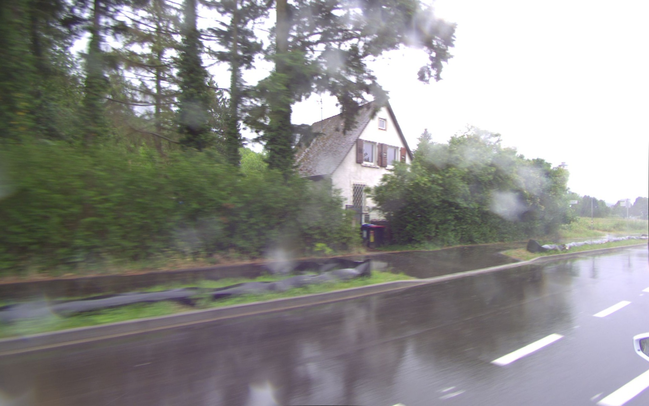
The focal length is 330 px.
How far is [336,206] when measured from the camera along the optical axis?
36.6 feet

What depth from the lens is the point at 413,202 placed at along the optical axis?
14.2 m

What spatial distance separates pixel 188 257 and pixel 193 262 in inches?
8.1

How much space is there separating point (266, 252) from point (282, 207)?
1393 millimetres

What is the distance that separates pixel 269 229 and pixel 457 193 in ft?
29.0

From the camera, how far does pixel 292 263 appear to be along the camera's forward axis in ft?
34.2

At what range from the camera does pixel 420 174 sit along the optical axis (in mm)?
13376

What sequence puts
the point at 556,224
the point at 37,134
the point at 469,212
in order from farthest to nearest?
the point at 556,224 → the point at 469,212 → the point at 37,134

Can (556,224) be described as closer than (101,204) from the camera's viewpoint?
No

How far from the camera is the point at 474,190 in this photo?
1446cm

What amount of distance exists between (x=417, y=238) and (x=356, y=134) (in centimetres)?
836

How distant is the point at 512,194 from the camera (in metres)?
16.5

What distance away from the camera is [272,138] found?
12.4 metres

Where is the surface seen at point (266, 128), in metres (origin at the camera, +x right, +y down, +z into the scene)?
(-2.26, -2.79, 12.52)

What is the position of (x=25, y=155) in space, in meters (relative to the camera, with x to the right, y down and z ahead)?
(-6.24, -1.00, 6.88)

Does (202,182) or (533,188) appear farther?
(533,188)

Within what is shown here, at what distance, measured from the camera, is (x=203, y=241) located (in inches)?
357

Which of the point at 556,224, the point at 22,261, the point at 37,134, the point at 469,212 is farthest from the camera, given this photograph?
the point at 556,224

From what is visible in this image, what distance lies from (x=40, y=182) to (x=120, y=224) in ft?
5.57

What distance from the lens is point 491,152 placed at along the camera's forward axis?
1470 centimetres

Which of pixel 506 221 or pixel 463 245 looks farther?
pixel 506 221

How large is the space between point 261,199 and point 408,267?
7361mm

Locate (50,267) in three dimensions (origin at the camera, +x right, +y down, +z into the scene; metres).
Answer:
(-5.89, 1.28, 7.11)
